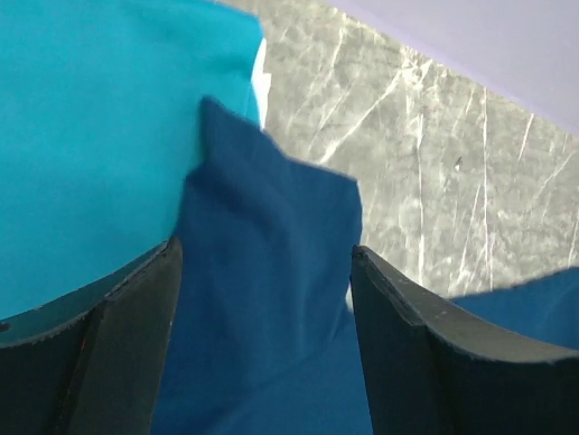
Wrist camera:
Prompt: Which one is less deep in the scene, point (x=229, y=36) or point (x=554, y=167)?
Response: point (x=229, y=36)

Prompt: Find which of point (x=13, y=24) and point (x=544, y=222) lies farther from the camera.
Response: point (x=544, y=222)

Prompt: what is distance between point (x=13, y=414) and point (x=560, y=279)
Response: 598 millimeters

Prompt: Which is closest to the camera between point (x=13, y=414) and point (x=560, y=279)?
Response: point (x=13, y=414)

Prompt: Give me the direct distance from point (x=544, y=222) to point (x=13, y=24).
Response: 545 millimeters

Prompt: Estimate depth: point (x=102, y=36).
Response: 215 millimeters

